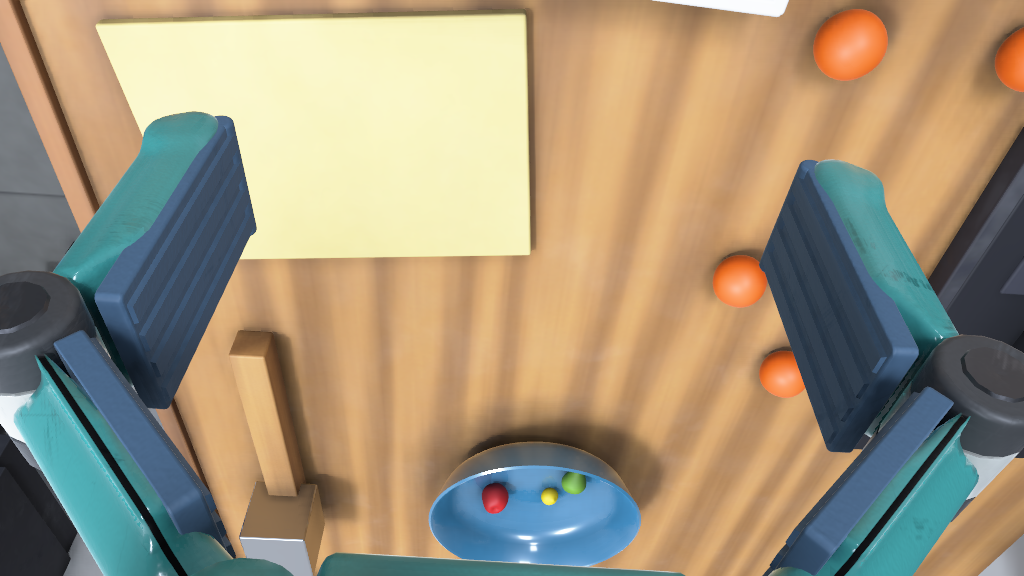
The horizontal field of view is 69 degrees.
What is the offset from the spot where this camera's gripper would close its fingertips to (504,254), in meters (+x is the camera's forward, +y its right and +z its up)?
(0.343, -0.005, 0.004)

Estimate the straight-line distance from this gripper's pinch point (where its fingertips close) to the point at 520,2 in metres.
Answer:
0.270

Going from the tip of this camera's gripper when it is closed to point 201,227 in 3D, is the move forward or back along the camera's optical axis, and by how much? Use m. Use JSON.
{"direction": "back", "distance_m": 0.020}

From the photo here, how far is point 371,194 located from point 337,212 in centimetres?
2.7

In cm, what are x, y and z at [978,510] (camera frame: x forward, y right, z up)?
(70.1, 44.0, -21.0)

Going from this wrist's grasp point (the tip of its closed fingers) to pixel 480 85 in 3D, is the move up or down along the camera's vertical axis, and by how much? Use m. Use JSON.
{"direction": "up", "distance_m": 0.091}

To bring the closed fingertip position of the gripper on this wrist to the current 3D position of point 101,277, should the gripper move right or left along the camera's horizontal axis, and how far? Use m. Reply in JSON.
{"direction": "left", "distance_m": 0.055}

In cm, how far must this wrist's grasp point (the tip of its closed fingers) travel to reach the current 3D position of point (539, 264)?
36.0

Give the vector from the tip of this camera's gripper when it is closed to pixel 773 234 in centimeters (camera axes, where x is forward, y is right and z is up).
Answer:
(0.1, 4.8, -0.8)

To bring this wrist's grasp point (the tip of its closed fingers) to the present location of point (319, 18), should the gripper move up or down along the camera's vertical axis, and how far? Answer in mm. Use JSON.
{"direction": "up", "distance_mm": 118}

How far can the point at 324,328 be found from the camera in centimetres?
54.1

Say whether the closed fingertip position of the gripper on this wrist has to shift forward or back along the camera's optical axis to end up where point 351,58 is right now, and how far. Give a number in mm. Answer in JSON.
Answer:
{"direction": "forward", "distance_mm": 252}

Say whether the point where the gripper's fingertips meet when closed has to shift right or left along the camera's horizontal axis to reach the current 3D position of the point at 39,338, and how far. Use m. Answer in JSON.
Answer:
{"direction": "left", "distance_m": 0.056}

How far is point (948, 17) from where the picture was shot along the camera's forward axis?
1.233 feet

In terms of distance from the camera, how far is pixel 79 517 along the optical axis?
0.269 feet

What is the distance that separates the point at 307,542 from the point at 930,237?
53.3cm

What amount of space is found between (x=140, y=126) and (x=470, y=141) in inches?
7.30

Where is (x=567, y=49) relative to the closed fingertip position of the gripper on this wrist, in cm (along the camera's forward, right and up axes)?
(25.5, 2.9, 10.8)

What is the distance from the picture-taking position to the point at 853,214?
11.6 centimetres

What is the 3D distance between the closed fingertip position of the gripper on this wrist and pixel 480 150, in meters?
0.297
